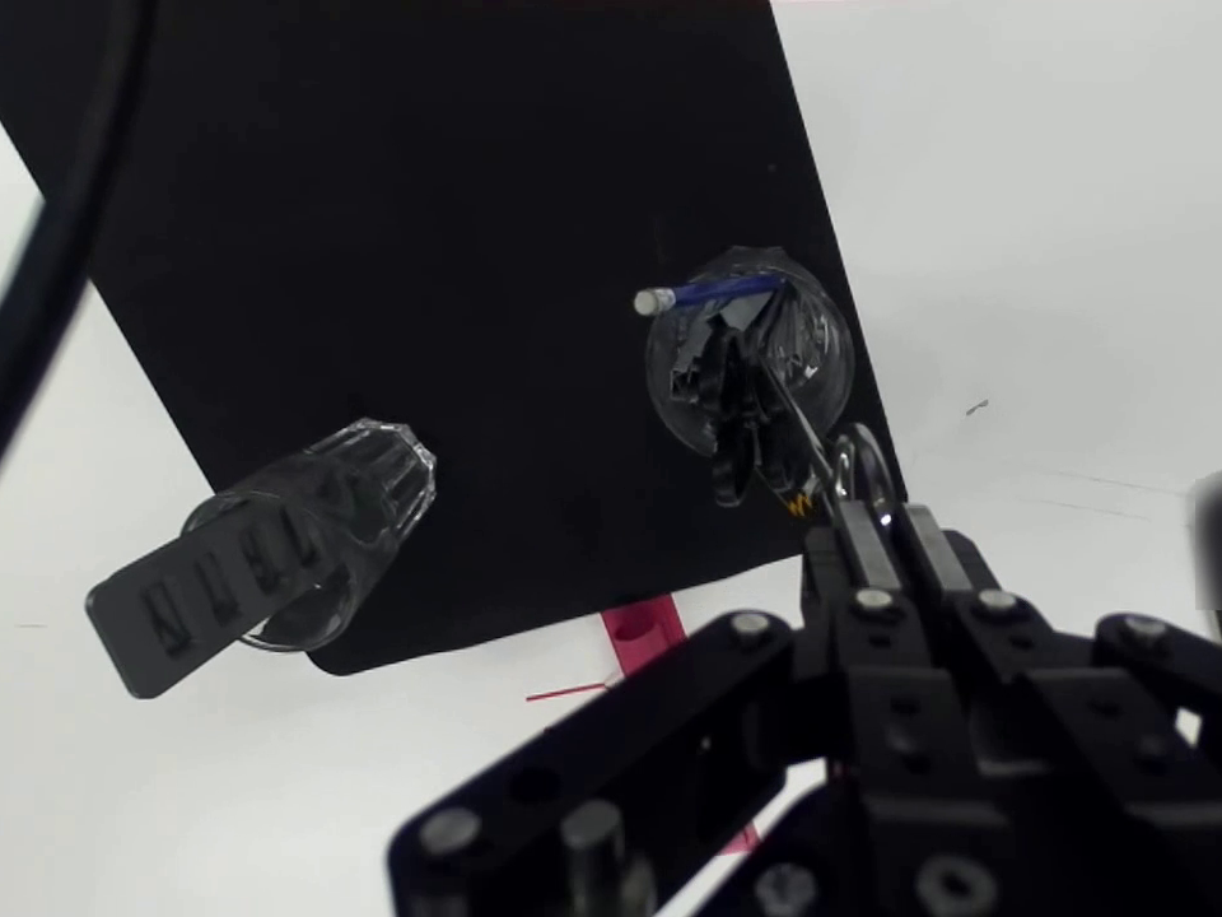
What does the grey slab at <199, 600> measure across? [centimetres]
5.0 cm.

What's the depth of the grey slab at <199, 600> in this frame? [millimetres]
360 mm.

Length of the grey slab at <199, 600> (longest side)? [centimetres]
8.4 cm.

